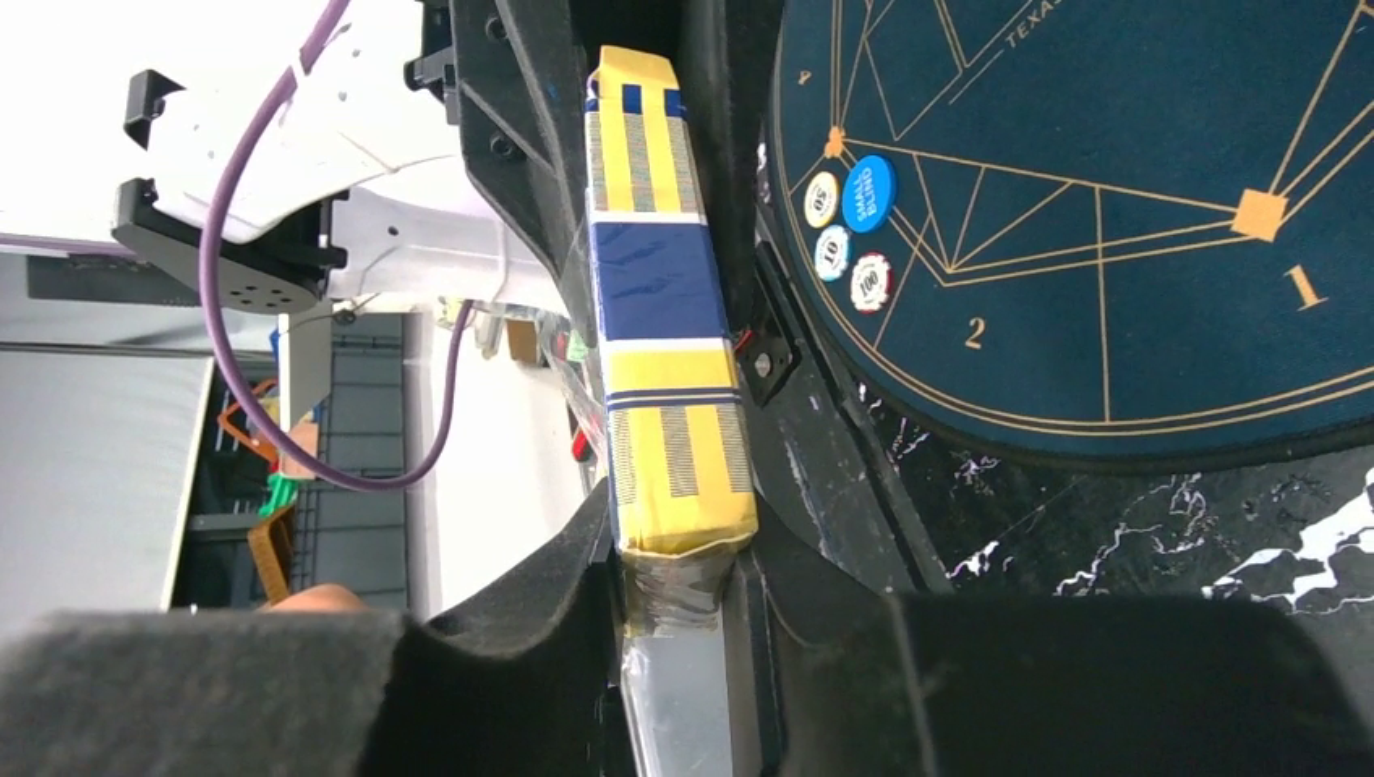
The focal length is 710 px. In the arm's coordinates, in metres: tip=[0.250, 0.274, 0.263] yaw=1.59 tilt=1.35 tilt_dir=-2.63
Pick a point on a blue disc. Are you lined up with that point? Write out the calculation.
Blue disc: at (870, 185)
Where the gripper would land if lowered vertically: (1295, 488)
Offset right in the picture ~ -0.204 m
Offset up in the picture ~ 0.205 m
Picture right, in the arm's axes = (cos(yaw), sin(yaw)) = (cos(1.59), sin(1.59)) = (-0.019, 1.000)
Picture up, in the arm's axes = (-sin(yaw), cos(yaw)) = (-1.000, -0.019)
Move = offset right * picture right + offset up * picture up = -0.204 * (-0.019, 1.000) + 0.205 * (-1.000, -0.019) = (-0.201, -0.208) m
Target = tip + move = (0.250, 0.274) + (-0.201, -0.208) = (0.049, 0.066) m
Length of the move = sqrt((-0.201)**2 + (-0.208)**2) = 0.289 m
Lined up (within 0.02 m)? 0.289 >= 0.02, so no
